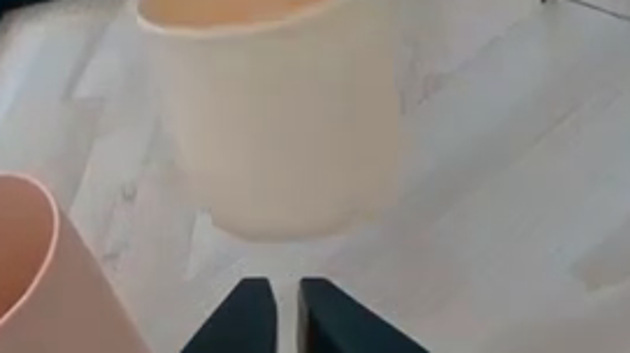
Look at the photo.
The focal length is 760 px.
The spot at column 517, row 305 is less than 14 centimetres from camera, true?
No
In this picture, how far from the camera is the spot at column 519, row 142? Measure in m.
Approximately 0.381 metres
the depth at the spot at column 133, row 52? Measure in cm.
Approximately 60.0 centimetres
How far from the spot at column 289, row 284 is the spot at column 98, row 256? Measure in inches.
Approximately 6.2 inches
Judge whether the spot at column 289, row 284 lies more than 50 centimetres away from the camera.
No
